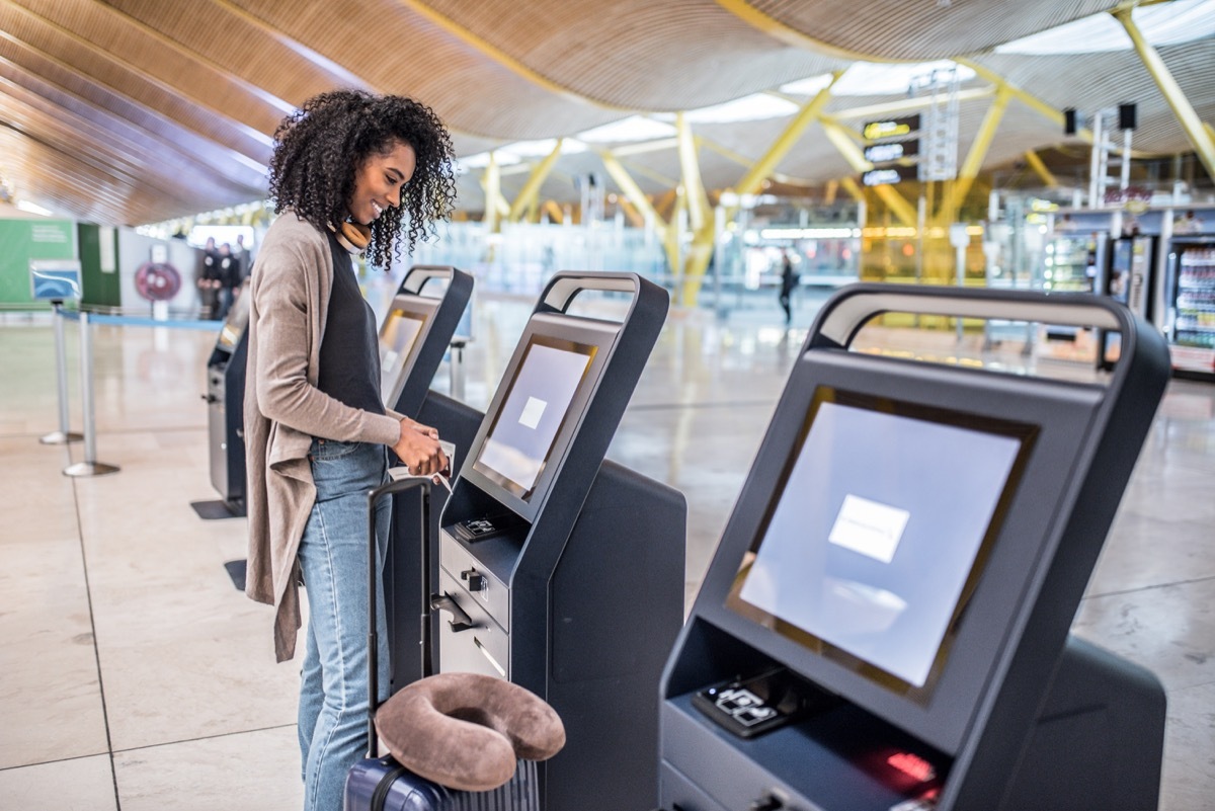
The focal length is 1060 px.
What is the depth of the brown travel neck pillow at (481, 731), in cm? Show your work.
Edges: (376, 731), (564, 731)
Actual span ≈ 29.8 cm
Span in the image = 564 - 376 = 188 px
Depth = focal length · actual span / span in the image = 1060 · 29.8 / 188 = 168.0 cm
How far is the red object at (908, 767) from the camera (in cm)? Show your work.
Edges: (889, 756), (934, 779)
Actual span ≈ 6.6 cm
Span in the image = √((934 - 889)² + (779 - 756)²) = 51 px
Depth = focal length · actual span / span in the image = 1060 · 6.6 / 51 = 137.2 cm
